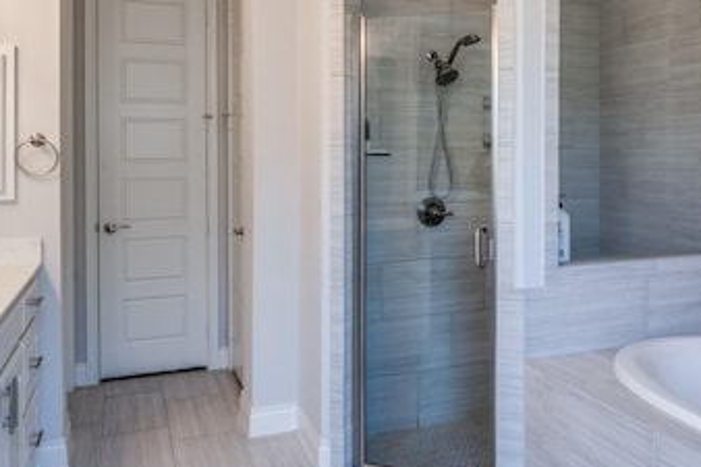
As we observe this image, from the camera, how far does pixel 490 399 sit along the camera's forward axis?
284 cm

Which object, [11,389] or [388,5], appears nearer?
[11,389]

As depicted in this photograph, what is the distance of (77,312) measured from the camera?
423cm

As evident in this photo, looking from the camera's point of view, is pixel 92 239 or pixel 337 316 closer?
pixel 337 316

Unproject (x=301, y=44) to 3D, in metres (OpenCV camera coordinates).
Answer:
(-0.21, -0.85, 3.18)

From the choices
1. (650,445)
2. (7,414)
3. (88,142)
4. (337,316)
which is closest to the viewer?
(650,445)

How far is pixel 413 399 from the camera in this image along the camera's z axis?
3214mm

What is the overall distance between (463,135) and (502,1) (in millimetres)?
621

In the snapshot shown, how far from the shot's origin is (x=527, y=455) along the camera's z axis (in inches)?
99.3

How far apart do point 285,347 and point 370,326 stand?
0.53m

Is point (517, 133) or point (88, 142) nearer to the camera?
point (517, 133)

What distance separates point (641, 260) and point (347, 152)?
125 centimetres

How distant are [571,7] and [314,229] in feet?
4.67

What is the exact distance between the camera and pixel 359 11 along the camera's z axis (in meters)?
2.89

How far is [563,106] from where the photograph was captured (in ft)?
8.87

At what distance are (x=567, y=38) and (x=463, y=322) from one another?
129 centimetres

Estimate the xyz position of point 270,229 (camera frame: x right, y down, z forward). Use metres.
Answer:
(-0.35, -0.03, 3.33)

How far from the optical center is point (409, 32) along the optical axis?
2.91 meters

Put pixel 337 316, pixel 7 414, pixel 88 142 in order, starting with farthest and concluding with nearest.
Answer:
pixel 88 142 → pixel 337 316 → pixel 7 414

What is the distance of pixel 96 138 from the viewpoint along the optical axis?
13.5ft

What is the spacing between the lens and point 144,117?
4159 millimetres

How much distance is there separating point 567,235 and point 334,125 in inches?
39.8

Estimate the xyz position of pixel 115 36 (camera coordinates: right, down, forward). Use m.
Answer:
(-1.27, -1.09, 4.07)
